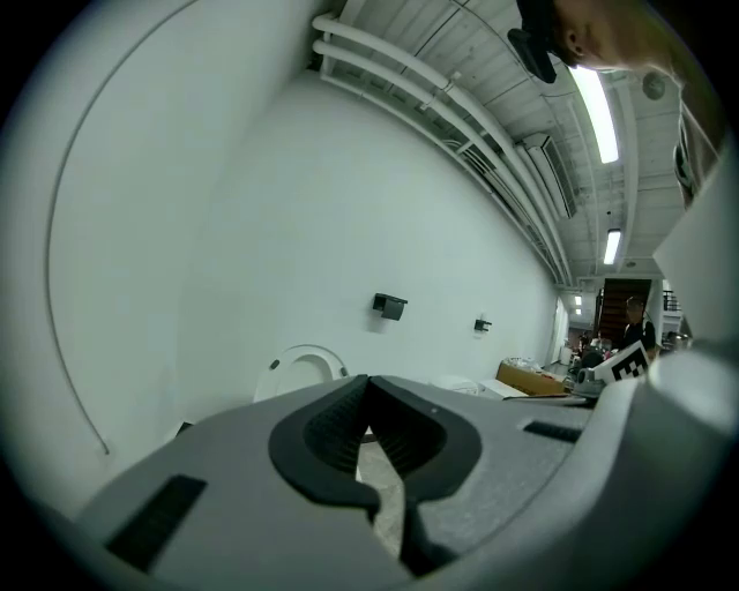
If you stretched a string from the point at (297, 382) straight to the point at (276, 245), how long would it be? Roughly is fine.
Answer:
64 cm
Compute the depth of the point at (438, 283) in camera coordinates. Roughly is fine.
Answer:
127 cm
Is the point at (280, 289) less than 60 cm out from the lens? Write 1 for yes and 0 for no.
Answer:
0
Guess how far the point at (413, 299) is from the lens. Roughly is fine.
Answer:
117 cm
What depth would a depth sensor at the camera report for the point at (368, 290)? Roughly is fine.
Answer:
103 cm
